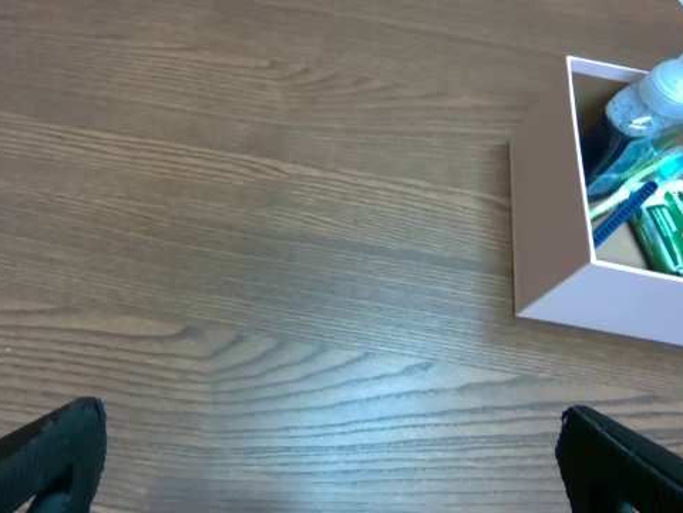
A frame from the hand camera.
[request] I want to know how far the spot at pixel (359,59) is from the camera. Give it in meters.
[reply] Depth: 0.480 meters.
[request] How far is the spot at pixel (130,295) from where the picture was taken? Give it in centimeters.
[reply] About 33.8 centimeters.
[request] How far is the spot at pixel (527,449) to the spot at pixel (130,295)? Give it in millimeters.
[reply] 307 millimeters or so.
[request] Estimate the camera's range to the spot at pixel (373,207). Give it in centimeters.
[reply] I'd estimate 40.0 centimeters.
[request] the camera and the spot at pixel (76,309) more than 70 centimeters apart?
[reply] No.
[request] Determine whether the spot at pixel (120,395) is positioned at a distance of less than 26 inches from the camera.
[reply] Yes.
